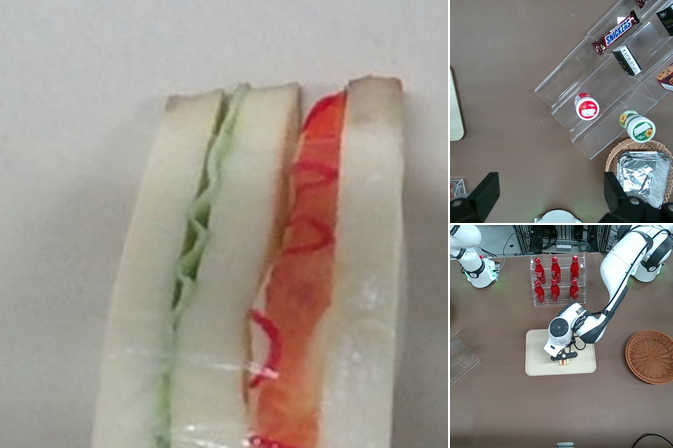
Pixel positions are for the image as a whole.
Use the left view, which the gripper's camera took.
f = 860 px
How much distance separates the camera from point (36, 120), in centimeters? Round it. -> Point (36, 120) sits about 19 cm away.
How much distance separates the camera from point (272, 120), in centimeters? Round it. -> Point (272, 120) sits about 16 cm away.
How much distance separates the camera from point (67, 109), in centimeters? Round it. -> Point (67, 109) sits about 19 cm away.
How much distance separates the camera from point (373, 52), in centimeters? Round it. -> Point (373, 52) sits about 18 cm away.
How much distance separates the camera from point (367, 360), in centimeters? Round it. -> Point (367, 360) sits about 13 cm away.
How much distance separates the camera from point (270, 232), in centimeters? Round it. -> Point (270, 232) sits about 14 cm away.
